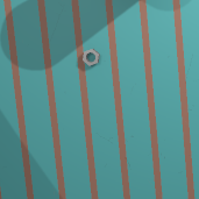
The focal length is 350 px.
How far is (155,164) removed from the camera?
18.75 inches

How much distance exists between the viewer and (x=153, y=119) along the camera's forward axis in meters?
0.466

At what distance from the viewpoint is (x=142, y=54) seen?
45.4 centimetres

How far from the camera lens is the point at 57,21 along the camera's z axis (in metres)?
0.463

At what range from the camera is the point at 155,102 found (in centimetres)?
46.2
